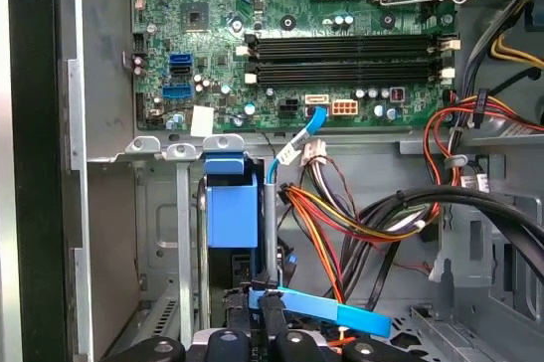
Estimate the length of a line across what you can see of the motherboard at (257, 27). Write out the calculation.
Actual span ≈ 24.6 cm
Edge pixels: (133, 27), (454, 27)
Span in pixels = 454 − 133 = 321 px
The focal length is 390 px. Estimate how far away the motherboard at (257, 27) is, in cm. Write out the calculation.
Depth = focal length × actual span / span in pixels = 390 × 24.6 / 321 = 29.9 cm
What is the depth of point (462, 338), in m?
0.274
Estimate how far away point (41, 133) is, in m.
0.155
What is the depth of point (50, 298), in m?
0.156
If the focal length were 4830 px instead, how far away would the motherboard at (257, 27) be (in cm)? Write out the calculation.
Depth = focal length × actual span / span in pixels = 4830 × 24.6 / 321 = 370.1 cm
